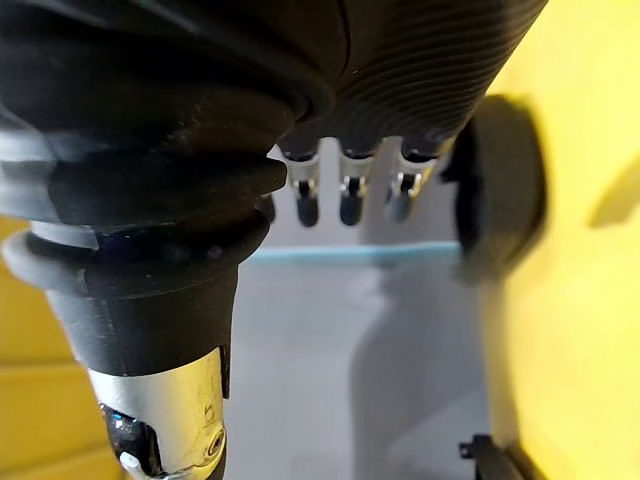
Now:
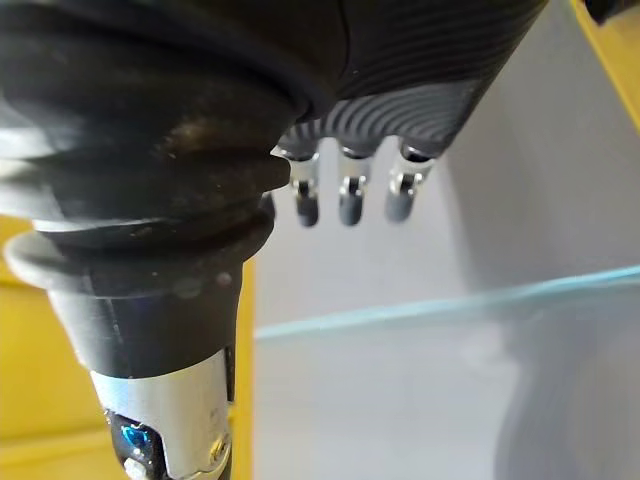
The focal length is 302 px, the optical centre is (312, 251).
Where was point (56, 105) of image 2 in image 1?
on the gripper
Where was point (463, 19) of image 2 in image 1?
on the gripper
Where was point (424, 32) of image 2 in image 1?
on the gripper
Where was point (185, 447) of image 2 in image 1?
on the gripper
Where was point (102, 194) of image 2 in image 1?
on the gripper
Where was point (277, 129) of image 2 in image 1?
on the gripper
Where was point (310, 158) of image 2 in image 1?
on the gripper
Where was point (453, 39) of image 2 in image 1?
on the gripper
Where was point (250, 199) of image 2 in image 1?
on the gripper
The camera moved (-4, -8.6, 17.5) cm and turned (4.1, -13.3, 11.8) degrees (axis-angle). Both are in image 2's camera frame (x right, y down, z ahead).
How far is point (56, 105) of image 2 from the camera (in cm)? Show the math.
In image 1: it moves with the camera, so can't triangulate
Depth by eye: about 3.8 cm
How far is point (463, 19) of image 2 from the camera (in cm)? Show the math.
In image 1: it moves with the camera, so can't triangulate
Depth by eye: about 7.7 cm
